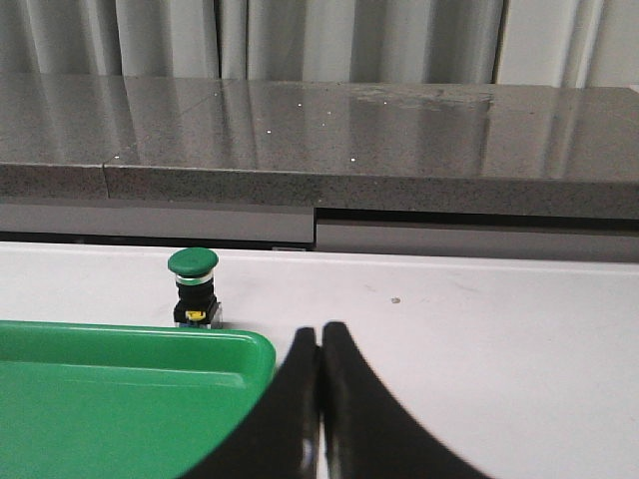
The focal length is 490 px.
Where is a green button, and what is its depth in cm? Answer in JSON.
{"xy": [192, 261], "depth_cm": 38.1}
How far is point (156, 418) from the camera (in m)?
0.336
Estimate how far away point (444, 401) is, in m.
0.355
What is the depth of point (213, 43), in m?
0.976
